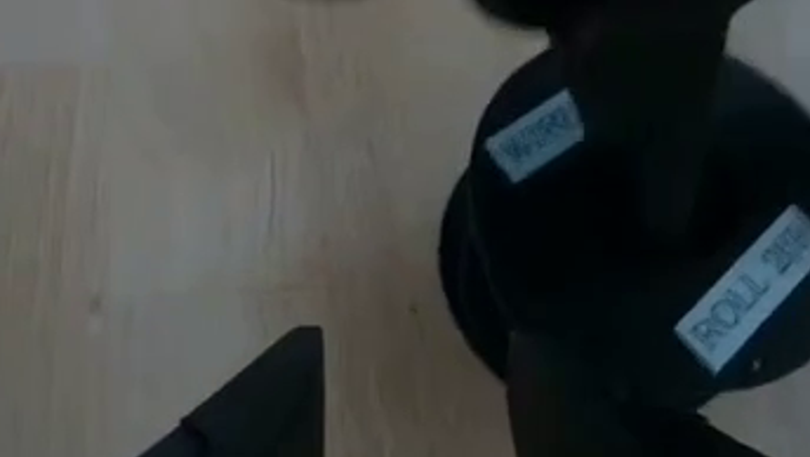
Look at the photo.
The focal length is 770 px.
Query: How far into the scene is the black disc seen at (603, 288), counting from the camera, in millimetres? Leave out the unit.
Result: 123
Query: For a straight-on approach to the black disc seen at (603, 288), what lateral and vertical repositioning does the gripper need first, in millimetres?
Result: 31 right, 3 up
